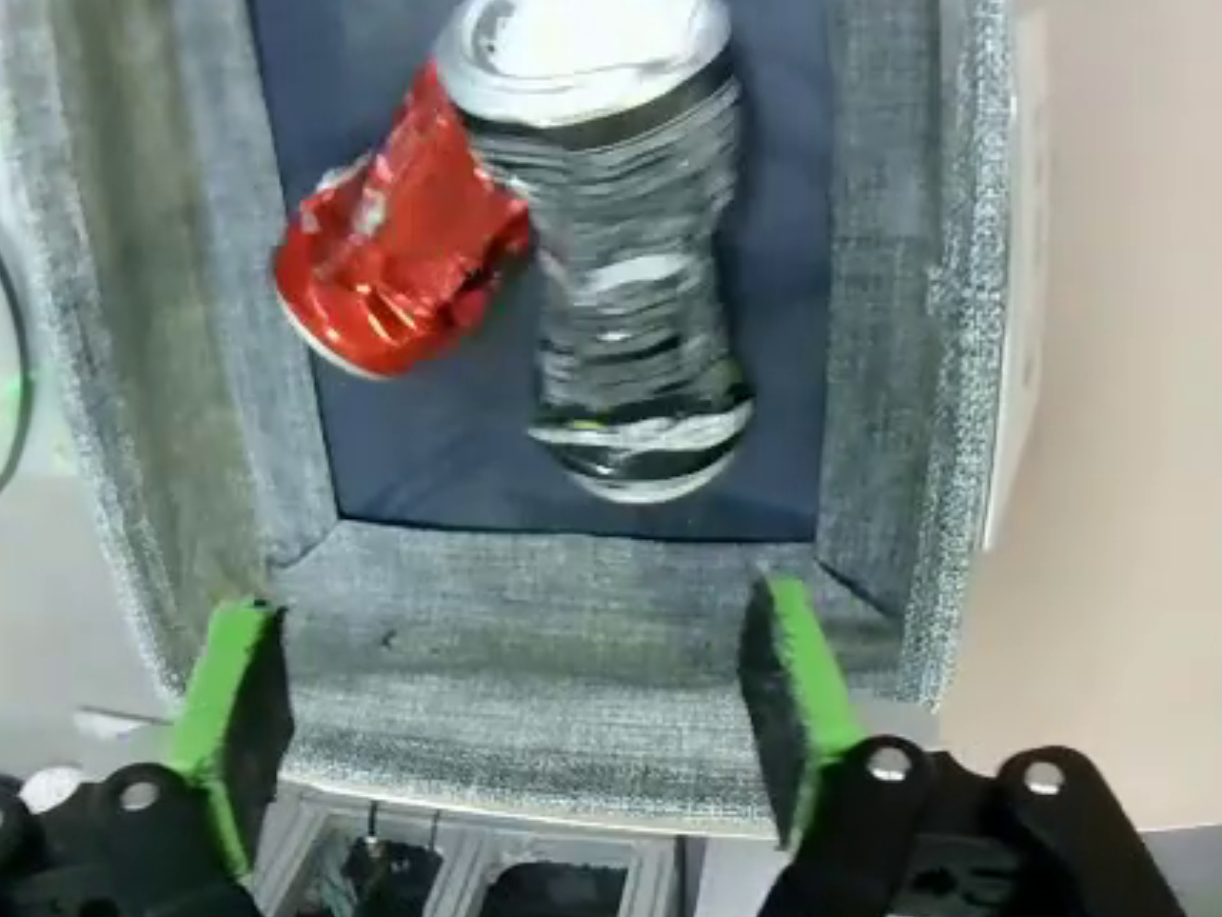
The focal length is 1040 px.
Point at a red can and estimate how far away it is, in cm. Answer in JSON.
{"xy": [401, 238], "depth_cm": 24.8}
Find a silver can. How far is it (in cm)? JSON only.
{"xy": [612, 224], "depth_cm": 24.1}
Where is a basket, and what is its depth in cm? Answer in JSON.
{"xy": [115, 224], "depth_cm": 26.7}
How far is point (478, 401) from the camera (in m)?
0.313
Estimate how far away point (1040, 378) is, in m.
0.267
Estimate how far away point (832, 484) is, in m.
0.285
